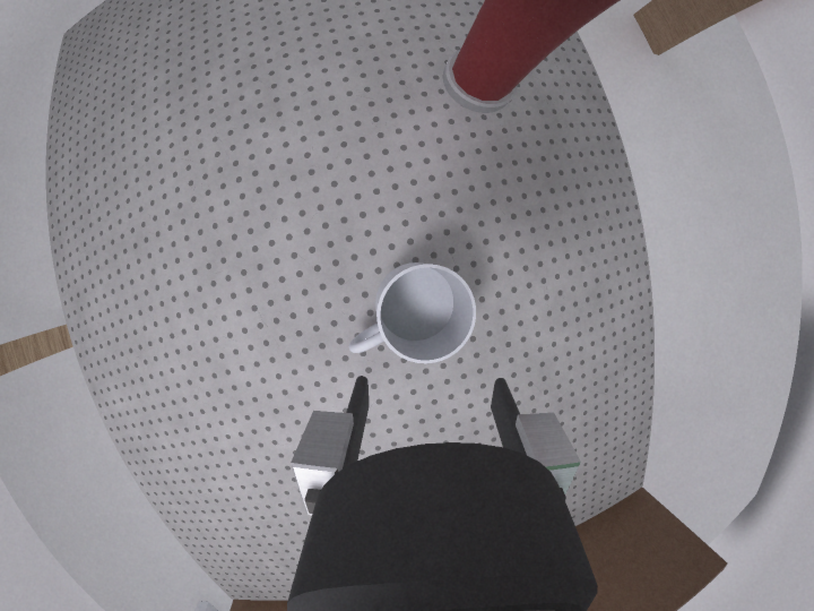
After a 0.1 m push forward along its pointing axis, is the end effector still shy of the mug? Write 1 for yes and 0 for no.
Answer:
1
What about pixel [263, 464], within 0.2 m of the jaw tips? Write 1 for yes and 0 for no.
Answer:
0
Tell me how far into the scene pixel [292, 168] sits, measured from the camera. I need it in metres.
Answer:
0.323 m
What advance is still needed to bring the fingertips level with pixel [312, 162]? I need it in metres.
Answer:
0.219 m
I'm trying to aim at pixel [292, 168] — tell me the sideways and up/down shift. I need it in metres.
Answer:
Left by 0.145 m and up by 0.133 m
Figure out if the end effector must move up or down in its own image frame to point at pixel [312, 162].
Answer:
Up
